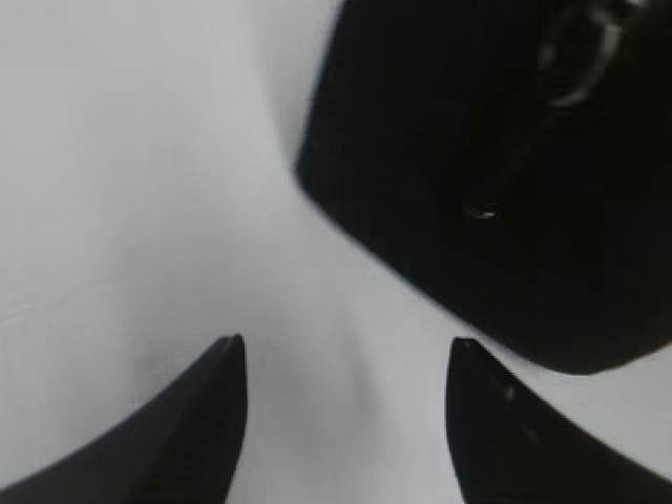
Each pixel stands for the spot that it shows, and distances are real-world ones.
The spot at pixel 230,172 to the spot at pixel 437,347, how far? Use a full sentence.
The estimated distance from the spot at pixel 437,347 to the spot at pixel 230,172 is 128 mm.
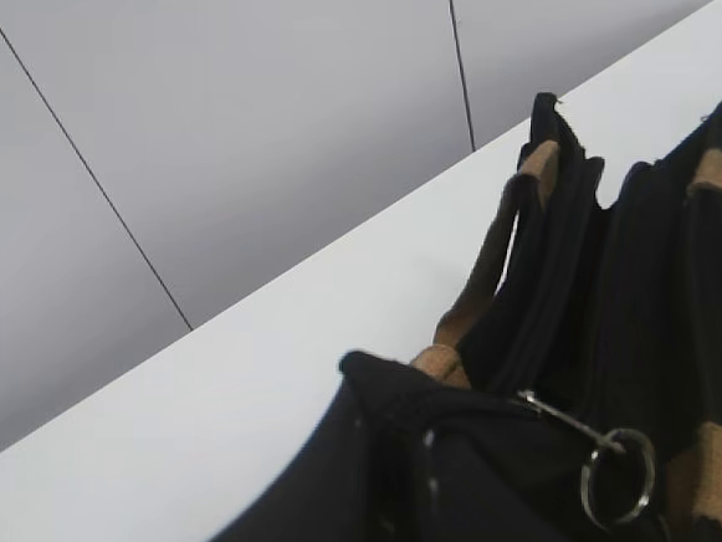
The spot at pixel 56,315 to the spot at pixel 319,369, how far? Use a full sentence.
The estimated distance from the spot at pixel 319,369 to the spot at pixel 56,315 is 268 mm.
